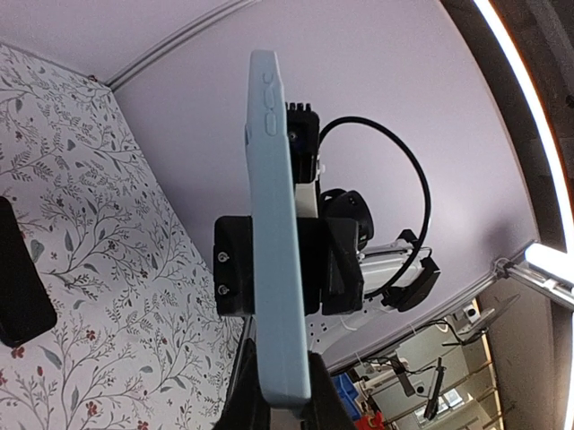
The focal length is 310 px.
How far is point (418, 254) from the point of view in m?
0.428

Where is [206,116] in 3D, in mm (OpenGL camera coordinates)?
(-193, 236, -722)

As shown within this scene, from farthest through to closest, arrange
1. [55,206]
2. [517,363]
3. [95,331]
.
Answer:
1. [517,363]
2. [55,206]
3. [95,331]

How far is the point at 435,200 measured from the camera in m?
0.765

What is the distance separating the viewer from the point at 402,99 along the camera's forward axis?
726mm

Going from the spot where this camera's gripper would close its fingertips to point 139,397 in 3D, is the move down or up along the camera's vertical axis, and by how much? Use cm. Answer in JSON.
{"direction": "down", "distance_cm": 17.3}

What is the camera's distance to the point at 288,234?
0.083 meters

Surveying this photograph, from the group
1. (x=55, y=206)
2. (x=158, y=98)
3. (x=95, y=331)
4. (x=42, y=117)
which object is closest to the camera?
(x=95, y=331)

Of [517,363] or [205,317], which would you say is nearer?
[205,317]

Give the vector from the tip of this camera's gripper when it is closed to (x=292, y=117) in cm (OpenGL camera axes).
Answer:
(0.5, 11.1, -9.4)

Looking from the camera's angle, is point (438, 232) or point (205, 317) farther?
point (438, 232)

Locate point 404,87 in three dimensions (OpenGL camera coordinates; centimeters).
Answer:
(31.5, 32.5, -72.0)

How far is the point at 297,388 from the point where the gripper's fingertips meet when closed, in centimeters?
2.9

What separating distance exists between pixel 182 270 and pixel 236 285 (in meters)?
0.450

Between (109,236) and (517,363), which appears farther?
(517,363)

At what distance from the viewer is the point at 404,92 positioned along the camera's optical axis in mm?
723

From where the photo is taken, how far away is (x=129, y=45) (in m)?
0.597

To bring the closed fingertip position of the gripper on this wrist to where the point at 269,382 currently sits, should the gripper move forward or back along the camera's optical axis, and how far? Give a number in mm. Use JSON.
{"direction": "back", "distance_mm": 28}

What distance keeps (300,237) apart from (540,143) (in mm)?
2783

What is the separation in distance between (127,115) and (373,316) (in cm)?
74.8

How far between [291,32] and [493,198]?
74.1cm

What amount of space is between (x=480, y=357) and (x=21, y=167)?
217.90 inches

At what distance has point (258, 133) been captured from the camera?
97 mm

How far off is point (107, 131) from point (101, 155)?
94mm

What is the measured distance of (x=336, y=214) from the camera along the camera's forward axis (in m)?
0.294

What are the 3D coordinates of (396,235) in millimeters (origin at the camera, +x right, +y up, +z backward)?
(298, -65, -772)

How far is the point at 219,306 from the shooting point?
18.8 cm
